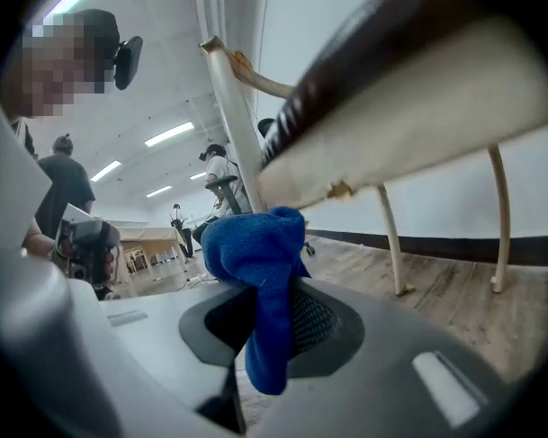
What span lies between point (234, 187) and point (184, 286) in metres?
1.041

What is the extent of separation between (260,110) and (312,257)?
2.193 metres

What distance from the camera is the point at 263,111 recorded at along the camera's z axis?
1673 millimetres

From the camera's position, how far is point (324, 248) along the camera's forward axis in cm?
102.9

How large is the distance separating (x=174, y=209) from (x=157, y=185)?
275.4 cm

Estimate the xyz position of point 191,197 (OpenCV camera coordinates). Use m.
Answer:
(-3.266, -0.822, 4.855)

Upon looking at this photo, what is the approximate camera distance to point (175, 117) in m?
2.423

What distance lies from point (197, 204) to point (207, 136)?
101.52 inches

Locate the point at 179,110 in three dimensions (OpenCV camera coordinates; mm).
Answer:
(-2298, -2582, 2313)

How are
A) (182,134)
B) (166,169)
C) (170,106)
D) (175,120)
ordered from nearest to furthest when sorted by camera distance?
(170,106) < (175,120) < (182,134) < (166,169)

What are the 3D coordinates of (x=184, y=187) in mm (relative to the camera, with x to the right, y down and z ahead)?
(-3592, -1219, 4778)

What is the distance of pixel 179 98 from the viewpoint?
2033mm

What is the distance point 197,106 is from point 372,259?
422.2 centimetres

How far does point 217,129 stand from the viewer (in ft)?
11.188

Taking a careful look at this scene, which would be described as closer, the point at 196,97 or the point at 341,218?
the point at 341,218

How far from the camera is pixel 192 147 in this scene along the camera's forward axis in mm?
3718

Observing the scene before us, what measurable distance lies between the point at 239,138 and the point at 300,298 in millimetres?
149

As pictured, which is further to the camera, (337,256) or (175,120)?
(175,120)

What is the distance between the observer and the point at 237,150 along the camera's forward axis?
0.409 feet

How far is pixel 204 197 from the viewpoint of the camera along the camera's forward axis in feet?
16.193

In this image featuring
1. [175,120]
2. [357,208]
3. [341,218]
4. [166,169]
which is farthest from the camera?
[166,169]

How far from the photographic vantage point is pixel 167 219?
4693mm

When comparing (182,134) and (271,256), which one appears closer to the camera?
(271,256)
